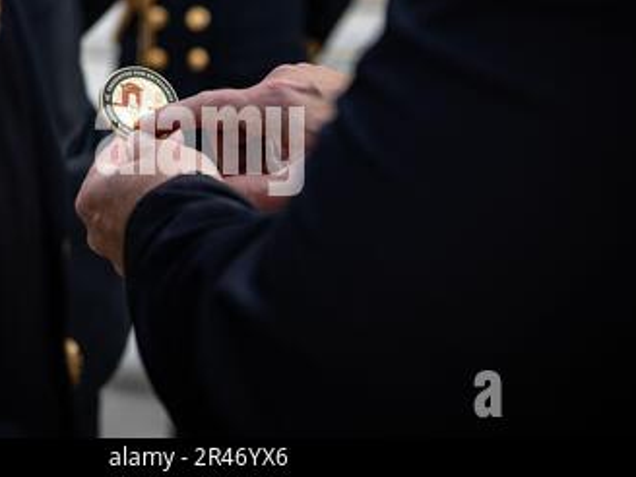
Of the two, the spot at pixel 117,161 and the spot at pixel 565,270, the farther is the spot at pixel 117,161.
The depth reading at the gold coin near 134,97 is 1.15 m.
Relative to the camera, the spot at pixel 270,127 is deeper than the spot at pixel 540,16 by 0.21 m.
